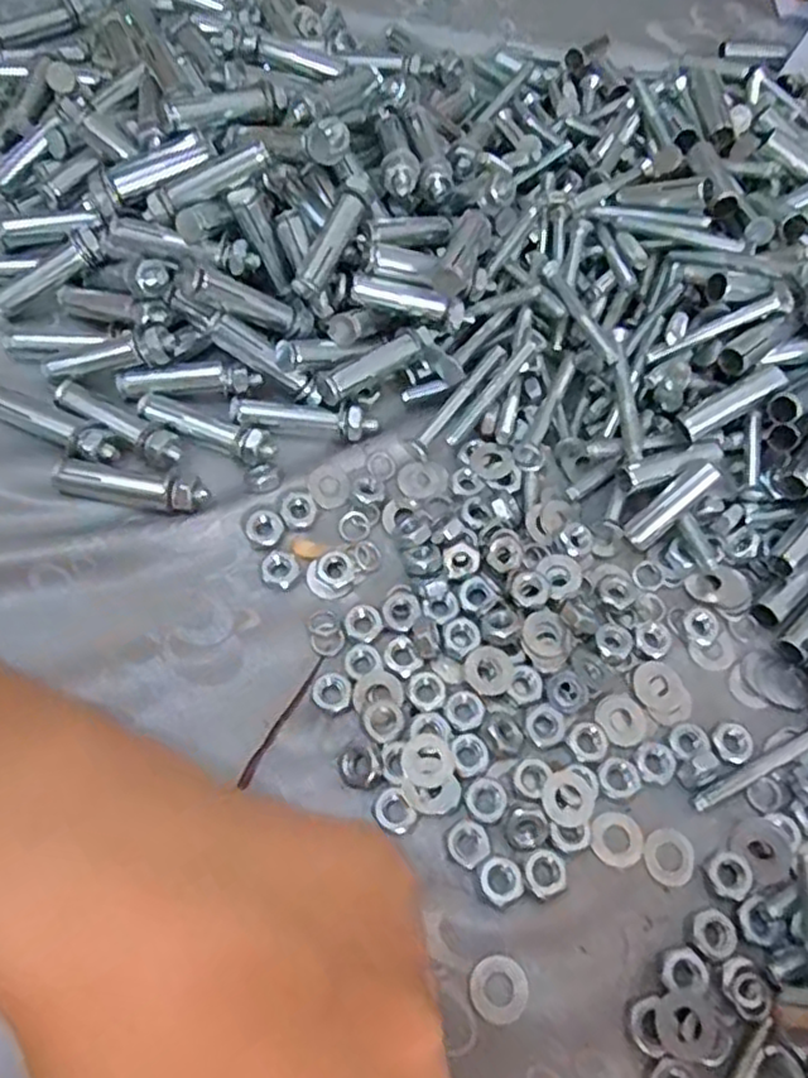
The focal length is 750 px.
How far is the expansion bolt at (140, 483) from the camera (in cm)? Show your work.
Edge pixels: (53, 477), (210, 500)
True size ≈ 5.7 cm
Apparent size = sqrt((210 - 53)^2 + (500 - 477)^2) = 159 px
Depth = focal length * true size / apparent size = 750 * 5.7 / 159 = 26.9 cm
